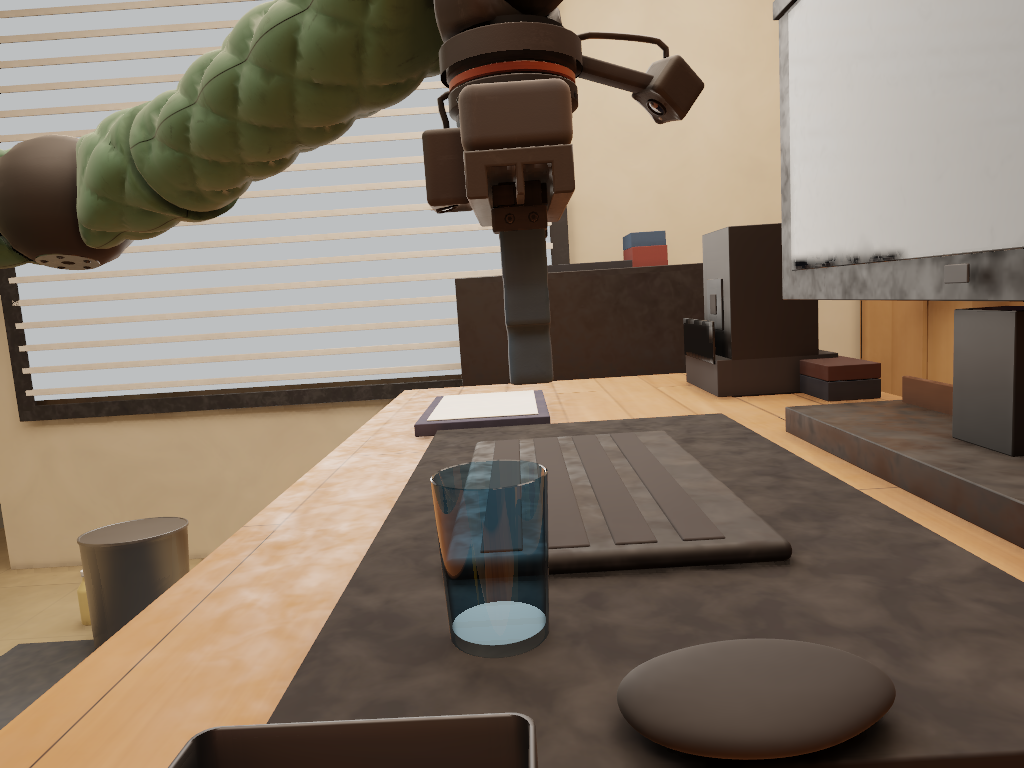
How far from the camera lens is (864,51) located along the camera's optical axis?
2.974 feet

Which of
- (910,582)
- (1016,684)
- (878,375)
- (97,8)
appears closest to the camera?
(1016,684)

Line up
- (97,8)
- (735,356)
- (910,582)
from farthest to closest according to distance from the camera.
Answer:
(97,8) > (735,356) > (910,582)

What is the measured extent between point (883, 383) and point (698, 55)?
1.41 metres

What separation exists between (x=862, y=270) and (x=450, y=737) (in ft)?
2.92

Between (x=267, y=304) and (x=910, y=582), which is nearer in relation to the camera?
(x=910, y=582)

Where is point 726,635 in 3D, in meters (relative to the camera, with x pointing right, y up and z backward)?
(0.137, -0.161, -0.442)

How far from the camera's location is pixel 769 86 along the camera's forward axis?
261.4cm

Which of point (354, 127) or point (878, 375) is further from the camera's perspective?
point (354, 127)

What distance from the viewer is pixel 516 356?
0.33m

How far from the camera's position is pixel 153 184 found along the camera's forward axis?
521mm

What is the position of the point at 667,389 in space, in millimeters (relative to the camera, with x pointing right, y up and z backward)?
(362, -13, -1613)

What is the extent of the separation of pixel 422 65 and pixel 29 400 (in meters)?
3.01

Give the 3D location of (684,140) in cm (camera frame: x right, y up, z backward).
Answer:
(65.8, 92.9, -263.9)

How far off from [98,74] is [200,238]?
695 millimetres

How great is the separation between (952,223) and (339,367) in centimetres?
228.5

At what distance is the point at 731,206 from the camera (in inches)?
105.08

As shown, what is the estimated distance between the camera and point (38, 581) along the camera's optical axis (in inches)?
106.83

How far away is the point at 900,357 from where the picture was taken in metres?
2.45

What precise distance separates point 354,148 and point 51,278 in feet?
4.20

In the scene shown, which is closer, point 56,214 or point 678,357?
point 56,214

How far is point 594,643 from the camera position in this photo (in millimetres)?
443

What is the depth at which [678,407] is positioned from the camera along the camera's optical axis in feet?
4.47
